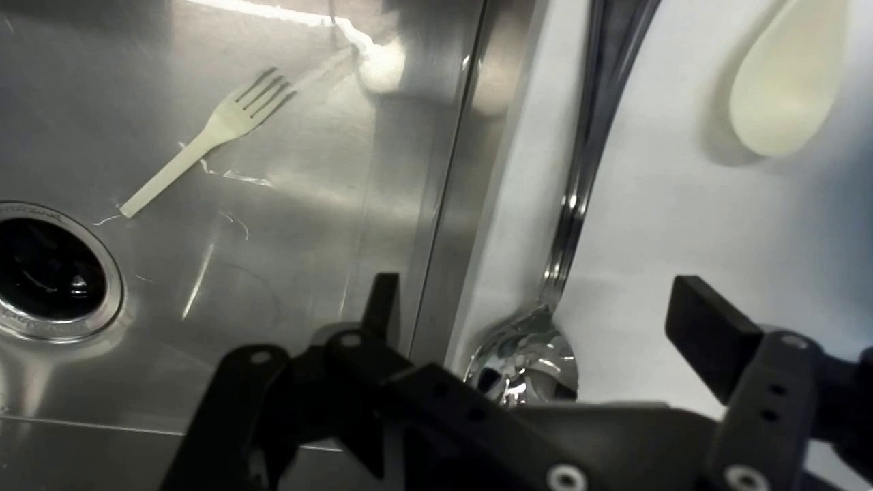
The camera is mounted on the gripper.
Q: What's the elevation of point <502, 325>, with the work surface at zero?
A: ~0.0 inches.
